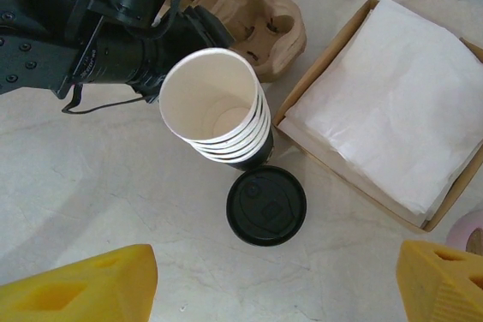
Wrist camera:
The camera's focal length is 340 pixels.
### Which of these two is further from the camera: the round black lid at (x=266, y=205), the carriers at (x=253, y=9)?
The carriers

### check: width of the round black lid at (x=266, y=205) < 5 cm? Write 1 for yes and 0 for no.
0

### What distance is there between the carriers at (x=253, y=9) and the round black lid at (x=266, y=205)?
26.1 cm

